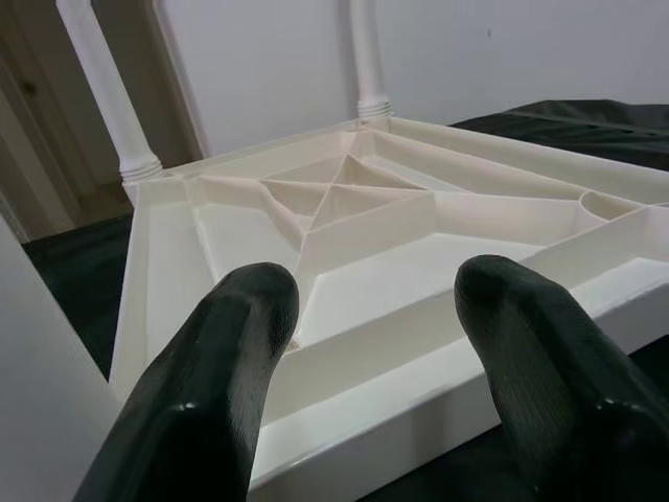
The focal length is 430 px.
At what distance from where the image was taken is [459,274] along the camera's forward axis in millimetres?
101

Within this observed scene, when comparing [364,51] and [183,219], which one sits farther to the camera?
[364,51]

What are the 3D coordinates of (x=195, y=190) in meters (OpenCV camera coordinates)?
(-0.147, -0.062, 0.439)

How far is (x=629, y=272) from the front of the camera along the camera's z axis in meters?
0.204

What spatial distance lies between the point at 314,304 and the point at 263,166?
27.4 centimetres

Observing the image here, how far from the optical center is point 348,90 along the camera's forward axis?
2.114 ft

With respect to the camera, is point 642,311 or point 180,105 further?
point 180,105

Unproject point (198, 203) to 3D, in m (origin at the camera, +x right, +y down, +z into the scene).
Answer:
(-0.145, -0.049, 0.439)

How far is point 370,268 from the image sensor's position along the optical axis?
267 mm

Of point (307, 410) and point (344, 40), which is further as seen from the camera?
point (344, 40)

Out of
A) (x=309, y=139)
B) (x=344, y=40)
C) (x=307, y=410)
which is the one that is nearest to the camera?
(x=307, y=410)

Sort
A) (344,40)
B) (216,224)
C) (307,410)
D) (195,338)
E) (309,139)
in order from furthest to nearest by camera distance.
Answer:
(344,40) → (309,139) → (216,224) → (307,410) → (195,338)

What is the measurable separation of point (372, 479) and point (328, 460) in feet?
0.071

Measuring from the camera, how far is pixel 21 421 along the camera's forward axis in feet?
0.266

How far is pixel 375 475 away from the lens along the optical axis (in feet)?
0.442

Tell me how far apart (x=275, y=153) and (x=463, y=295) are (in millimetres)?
410

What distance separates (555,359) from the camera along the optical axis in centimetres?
6.3

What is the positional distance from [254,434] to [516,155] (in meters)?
0.344

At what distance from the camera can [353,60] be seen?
63.4 cm

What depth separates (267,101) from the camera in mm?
637

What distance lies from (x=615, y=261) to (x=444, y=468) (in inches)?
5.37

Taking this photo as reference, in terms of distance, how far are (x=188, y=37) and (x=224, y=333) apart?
0.627 metres

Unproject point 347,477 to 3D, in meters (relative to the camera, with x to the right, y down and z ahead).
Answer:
(0.003, 0.069, 0.129)
